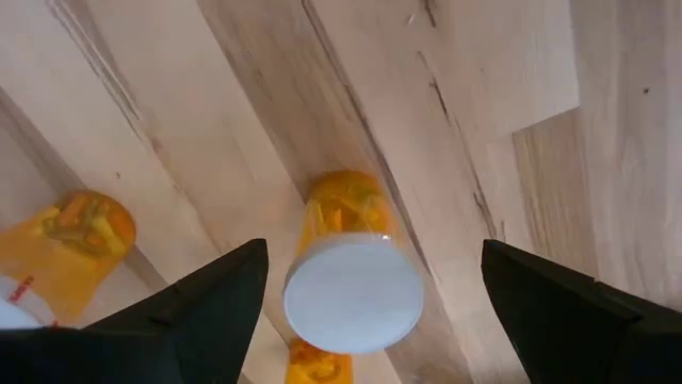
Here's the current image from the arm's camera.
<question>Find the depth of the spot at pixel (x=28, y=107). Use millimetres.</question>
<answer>142mm.</answer>
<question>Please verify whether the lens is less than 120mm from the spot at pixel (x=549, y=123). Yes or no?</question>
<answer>No.</answer>
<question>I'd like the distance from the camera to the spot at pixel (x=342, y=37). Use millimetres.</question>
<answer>136mm.</answer>
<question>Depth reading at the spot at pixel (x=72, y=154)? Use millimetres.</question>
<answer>151mm.</answer>
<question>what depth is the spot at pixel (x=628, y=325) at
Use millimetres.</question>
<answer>58mm.</answer>
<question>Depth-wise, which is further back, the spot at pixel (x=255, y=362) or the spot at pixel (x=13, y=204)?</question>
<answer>The spot at pixel (x=255, y=362).</answer>
